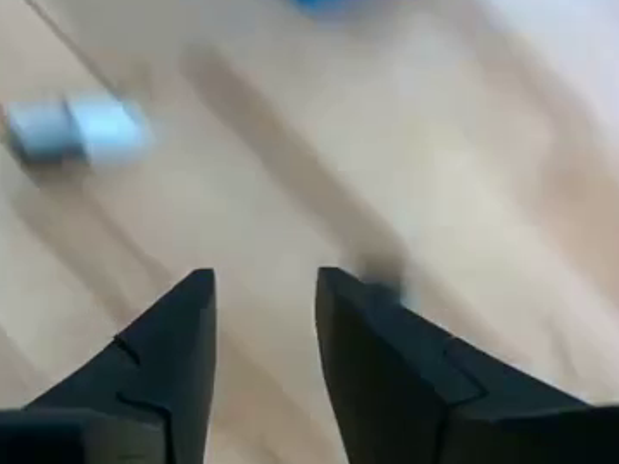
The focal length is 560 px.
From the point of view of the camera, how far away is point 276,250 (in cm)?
21.4

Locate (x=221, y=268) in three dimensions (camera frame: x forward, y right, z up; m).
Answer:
(0.209, -0.033, -0.014)

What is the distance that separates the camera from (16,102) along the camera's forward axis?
0.198 meters

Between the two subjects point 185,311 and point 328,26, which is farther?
point 328,26

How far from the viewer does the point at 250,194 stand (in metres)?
0.215

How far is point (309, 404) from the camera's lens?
211mm

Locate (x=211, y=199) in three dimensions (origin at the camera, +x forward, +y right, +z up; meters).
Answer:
(0.211, -0.038, 0.012)

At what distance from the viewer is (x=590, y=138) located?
0.815 ft

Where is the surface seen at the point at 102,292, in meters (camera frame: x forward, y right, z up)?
(0.198, -0.076, -0.022)

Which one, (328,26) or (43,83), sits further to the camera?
(328,26)

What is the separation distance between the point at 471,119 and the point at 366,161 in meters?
0.048

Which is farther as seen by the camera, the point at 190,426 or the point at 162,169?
the point at 162,169

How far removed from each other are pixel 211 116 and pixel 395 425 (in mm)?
165

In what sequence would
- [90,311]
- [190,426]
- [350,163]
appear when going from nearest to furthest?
[190,426] → [90,311] → [350,163]

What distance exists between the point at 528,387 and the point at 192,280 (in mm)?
54

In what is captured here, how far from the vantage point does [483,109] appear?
240mm

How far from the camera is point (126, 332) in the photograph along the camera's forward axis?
76mm

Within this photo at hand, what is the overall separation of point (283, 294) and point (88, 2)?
13.8 centimetres

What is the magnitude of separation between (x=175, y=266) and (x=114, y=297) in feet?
0.081

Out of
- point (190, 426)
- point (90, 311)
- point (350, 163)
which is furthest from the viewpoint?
point (350, 163)

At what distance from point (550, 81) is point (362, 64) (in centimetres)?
8.1

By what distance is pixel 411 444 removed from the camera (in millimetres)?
69

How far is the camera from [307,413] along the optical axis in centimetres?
21.0
